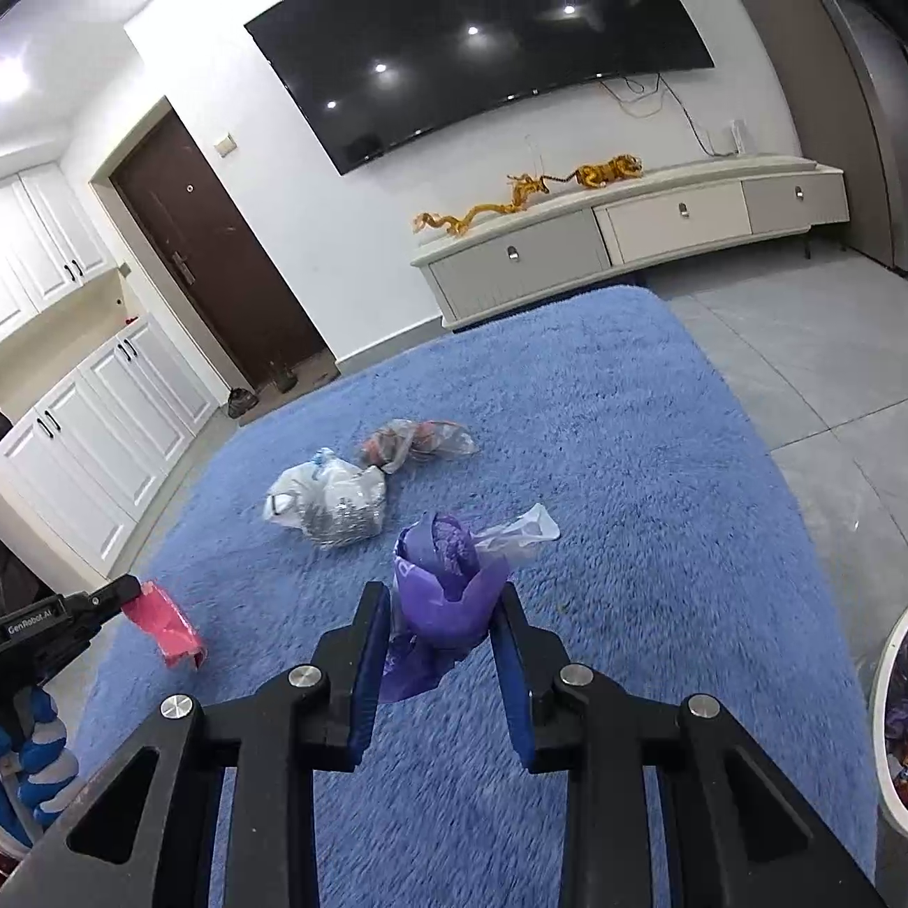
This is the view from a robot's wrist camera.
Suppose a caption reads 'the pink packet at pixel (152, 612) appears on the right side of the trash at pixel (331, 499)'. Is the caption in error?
yes
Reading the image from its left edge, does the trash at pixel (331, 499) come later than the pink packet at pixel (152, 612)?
yes
